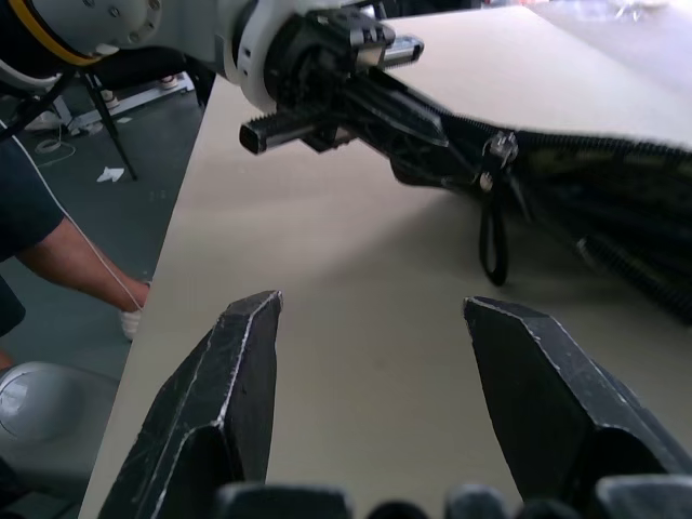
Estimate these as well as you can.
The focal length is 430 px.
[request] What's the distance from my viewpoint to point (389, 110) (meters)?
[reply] 0.186 m.
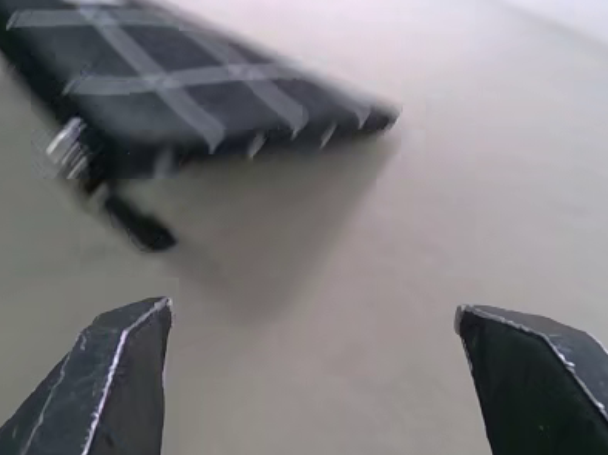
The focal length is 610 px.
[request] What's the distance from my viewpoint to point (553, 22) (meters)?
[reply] 0.237 m.
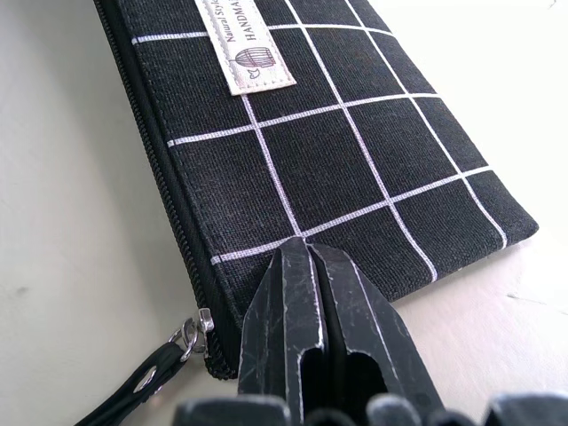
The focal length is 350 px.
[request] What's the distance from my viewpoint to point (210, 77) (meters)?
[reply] 0.113 m.
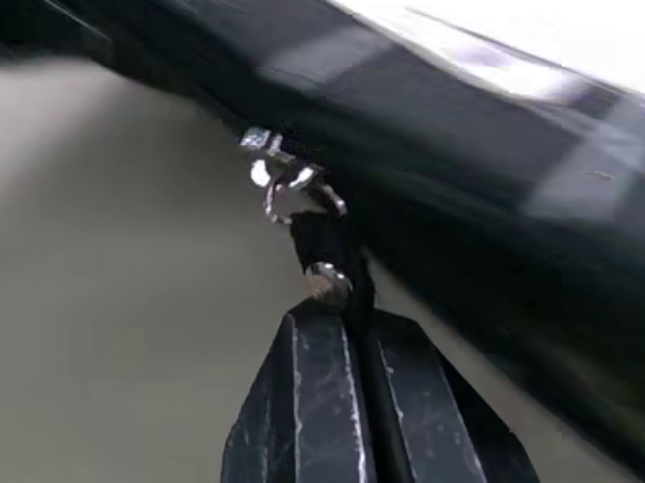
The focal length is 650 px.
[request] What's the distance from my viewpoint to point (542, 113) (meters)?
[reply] 0.091 m.
